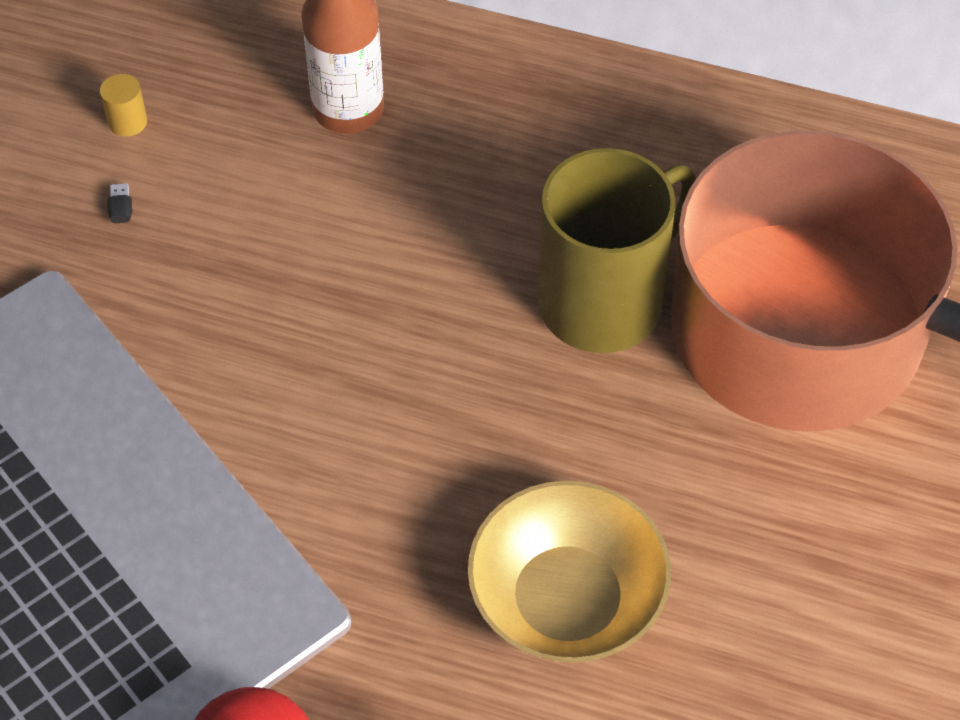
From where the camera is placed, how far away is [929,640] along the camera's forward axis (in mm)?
1138

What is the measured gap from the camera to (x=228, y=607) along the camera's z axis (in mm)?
1138

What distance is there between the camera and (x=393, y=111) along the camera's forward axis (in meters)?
1.367

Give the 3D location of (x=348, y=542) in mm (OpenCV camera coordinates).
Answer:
(-80, 111, 1176)

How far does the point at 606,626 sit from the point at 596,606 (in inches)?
0.56

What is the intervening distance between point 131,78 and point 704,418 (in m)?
0.464

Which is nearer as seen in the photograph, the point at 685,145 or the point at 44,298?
the point at 44,298

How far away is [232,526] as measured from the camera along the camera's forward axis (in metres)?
1.168

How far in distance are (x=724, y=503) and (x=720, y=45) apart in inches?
61.25

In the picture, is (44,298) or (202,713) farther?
(44,298)

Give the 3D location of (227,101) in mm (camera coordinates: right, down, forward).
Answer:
(-180, -184, 1373)

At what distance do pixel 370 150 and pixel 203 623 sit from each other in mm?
380

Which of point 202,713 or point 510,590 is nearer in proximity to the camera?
point 202,713

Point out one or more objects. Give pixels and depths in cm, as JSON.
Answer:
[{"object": "mug", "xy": [607, 216], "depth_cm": 126.0}, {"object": "USB stick", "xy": [119, 204], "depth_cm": 130.8}]

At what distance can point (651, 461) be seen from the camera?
1.207 m

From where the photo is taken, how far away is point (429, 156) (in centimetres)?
134.4

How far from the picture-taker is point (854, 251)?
1292mm

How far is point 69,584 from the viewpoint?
45.11 inches
